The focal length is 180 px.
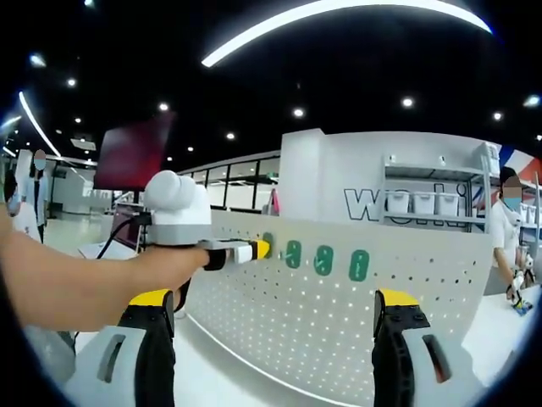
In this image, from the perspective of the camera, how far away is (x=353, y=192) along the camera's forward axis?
2487 mm

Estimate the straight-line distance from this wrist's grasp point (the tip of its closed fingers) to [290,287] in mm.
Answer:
164

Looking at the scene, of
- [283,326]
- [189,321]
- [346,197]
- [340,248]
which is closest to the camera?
[340,248]

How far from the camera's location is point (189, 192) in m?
0.162

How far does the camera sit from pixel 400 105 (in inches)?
76.24

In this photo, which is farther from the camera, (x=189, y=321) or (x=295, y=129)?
(x=295, y=129)

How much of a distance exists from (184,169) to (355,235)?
22.861 ft

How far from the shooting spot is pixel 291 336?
0.860 ft

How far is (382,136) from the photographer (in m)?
2.250

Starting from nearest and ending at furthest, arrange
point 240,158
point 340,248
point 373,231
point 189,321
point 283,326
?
point 373,231 → point 340,248 → point 283,326 → point 189,321 → point 240,158

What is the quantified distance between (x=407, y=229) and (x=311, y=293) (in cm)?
16.9

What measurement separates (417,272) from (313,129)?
2.906 metres

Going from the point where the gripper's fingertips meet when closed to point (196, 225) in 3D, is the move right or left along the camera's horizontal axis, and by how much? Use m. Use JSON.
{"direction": "left", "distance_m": 0.089}

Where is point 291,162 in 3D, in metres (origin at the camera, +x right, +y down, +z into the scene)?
(0.294, -0.775, 2.845)

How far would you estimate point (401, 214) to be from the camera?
1.605 meters

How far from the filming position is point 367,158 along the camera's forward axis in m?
2.391

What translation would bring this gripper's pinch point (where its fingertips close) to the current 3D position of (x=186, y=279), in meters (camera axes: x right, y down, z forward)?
(-0.098, 0.014, 0.027)

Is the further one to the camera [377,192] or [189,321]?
[377,192]

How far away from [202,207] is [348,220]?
2.606 m

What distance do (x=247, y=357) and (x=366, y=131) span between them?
3.057m

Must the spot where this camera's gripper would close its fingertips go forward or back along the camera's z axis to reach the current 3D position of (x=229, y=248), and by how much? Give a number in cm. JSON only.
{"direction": "forward", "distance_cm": 7.4}

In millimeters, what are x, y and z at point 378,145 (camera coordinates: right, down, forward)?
(1603, -991, 2290)

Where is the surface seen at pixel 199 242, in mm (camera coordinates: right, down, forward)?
(-80, 35, 179)

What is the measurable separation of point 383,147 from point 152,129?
9.236ft

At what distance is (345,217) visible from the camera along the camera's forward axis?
2.522 metres

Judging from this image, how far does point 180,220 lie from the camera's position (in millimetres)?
157

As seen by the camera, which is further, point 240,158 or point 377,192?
point 240,158
